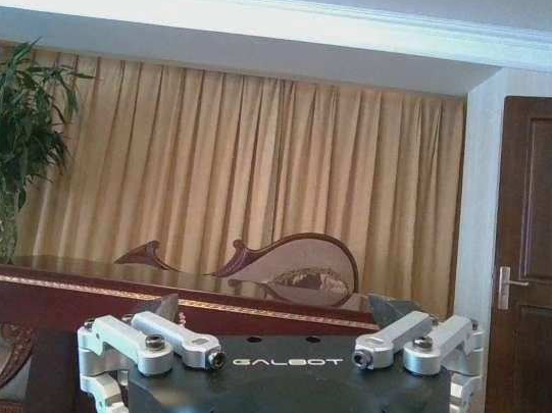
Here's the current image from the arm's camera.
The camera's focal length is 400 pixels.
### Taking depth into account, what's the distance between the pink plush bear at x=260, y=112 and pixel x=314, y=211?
I can't find the pink plush bear in this picture.

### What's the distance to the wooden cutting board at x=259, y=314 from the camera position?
I'd need a view that shows the wooden cutting board, and this one doesn't.

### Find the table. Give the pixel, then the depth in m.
x=87, y=289, 1.01 metres

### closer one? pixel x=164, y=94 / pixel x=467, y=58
pixel x=467, y=58

